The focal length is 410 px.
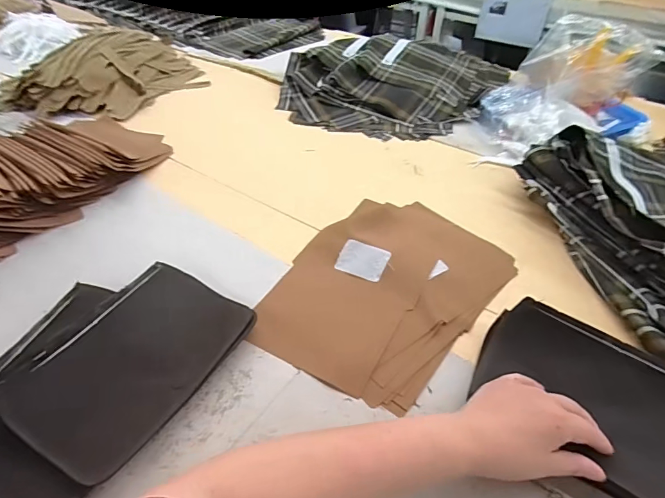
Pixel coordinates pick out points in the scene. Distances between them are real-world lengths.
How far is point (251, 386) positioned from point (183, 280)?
0.523 feet

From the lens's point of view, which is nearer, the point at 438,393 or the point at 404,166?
the point at 438,393

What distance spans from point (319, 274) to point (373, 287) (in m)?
0.075

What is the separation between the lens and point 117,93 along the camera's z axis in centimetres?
88.0

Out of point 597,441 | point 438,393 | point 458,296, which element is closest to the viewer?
point 597,441

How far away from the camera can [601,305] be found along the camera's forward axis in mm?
518

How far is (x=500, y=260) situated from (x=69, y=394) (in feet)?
1.771

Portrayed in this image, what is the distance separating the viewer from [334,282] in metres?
0.539

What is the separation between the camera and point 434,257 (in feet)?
1.832

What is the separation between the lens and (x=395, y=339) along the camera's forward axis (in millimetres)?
475

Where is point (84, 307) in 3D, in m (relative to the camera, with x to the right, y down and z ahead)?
(-0.281, 0.067, 0.464)

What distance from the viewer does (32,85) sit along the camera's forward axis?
85.1cm

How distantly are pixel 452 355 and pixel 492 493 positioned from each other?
0.460 ft

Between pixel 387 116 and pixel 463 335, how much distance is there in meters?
0.531

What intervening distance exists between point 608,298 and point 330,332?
357 millimetres

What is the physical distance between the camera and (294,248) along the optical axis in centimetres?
59.4

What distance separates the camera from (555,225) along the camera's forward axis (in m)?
0.620

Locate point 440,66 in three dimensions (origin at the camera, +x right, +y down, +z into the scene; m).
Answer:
(0.254, -0.431, 0.966)

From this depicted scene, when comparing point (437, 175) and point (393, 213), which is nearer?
point (393, 213)

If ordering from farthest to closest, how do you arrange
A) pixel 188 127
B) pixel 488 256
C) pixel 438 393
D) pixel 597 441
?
pixel 188 127, pixel 488 256, pixel 438 393, pixel 597 441

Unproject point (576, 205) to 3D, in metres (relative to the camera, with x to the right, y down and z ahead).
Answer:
(0.364, -0.066, 0.610)

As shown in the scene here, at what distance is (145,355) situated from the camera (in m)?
0.426

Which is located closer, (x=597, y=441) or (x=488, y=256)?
(x=597, y=441)
